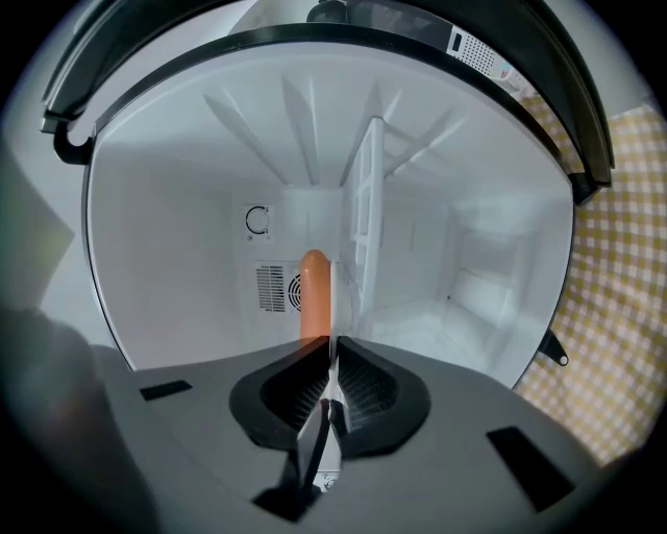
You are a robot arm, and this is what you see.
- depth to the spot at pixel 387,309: 10 in
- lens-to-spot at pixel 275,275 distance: 9 in
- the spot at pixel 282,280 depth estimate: 9 in
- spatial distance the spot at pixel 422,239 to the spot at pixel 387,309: 5 in
